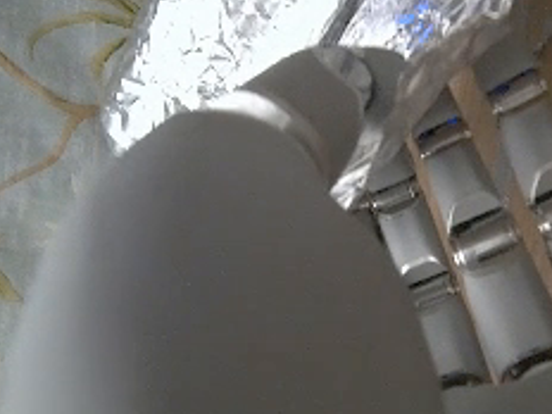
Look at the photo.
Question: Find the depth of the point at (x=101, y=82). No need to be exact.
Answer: 20 inches.

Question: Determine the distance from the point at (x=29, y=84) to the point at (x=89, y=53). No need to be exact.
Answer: 2 inches.

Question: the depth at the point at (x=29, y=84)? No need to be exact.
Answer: 19 inches.

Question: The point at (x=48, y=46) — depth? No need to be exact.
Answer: 19 inches.

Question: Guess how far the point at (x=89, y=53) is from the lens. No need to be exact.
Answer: 20 inches.

